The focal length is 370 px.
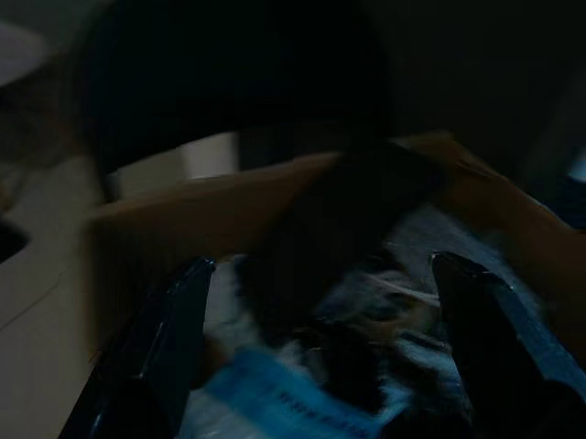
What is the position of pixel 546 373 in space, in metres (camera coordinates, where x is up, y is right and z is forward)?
(-0.027, 0.043, 0.064)

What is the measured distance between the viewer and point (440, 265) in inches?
4.42

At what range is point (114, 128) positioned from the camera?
42.1 centimetres

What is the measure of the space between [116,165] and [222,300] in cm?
20.0

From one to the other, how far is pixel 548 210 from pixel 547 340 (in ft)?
1.319

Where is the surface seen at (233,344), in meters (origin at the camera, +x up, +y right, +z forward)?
(-0.121, -0.060, 0.358)

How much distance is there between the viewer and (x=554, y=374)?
63 millimetres

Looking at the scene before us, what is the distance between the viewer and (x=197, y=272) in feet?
0.316

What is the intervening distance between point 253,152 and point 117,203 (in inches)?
19.01

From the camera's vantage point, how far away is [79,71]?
1.305 ft

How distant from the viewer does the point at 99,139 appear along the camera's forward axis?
16.40 inches

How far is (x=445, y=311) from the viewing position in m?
0.102

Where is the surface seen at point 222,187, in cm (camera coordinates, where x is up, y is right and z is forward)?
(3.1, -7.6, 38.2)

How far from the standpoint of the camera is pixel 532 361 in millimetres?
67

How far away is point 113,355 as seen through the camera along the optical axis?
0.228ft
